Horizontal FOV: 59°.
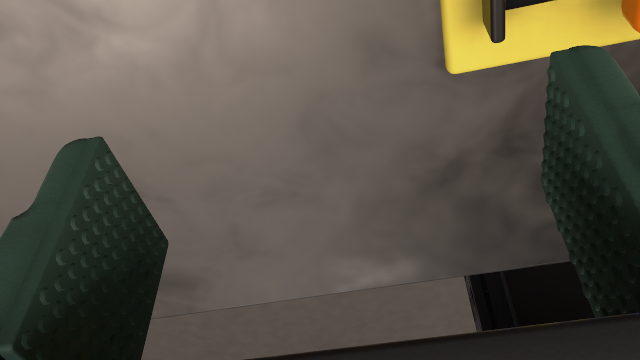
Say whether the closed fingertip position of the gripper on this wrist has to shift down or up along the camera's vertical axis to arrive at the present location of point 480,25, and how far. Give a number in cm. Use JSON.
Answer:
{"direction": "up", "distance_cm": 8.6}

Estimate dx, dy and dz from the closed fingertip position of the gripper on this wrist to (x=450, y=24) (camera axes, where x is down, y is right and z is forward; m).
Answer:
(-0.086, 0.074, 0.202)

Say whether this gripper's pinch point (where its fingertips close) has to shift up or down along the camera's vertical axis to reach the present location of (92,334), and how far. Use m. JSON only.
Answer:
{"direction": "down", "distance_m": 0.034}

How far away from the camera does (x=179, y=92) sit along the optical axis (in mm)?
379

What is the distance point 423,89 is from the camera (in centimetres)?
37.9

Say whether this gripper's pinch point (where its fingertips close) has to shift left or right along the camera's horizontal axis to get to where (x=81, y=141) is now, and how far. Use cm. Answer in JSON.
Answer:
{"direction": "left", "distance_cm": 5.4}

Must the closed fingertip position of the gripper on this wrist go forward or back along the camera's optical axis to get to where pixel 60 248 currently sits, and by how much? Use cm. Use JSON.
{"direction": "back", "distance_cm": 2.7}

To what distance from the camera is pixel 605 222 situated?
0.10 metres

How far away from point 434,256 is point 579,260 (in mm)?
395

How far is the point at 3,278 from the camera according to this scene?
0.321 ft

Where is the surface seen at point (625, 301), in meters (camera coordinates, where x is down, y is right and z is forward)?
(0.020, 0.049, 0.092)

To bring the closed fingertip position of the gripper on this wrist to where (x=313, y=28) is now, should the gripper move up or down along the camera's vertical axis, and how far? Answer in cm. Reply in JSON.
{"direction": "up", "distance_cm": 8.8}

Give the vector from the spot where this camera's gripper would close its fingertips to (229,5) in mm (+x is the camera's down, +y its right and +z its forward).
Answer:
(-98, -56, 205)

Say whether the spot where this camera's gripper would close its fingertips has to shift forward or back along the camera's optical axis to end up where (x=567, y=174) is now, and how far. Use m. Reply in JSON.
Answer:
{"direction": "back", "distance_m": 0.020}

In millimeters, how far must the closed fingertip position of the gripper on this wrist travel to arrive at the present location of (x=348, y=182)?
308

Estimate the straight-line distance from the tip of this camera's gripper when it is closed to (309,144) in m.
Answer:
0.28

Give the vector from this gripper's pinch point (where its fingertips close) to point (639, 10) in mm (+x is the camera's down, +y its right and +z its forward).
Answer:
(-81, 159, 158)

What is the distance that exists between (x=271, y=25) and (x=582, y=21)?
0.599 ft

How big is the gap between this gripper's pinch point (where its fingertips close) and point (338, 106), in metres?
0.26

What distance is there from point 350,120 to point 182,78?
116 mm
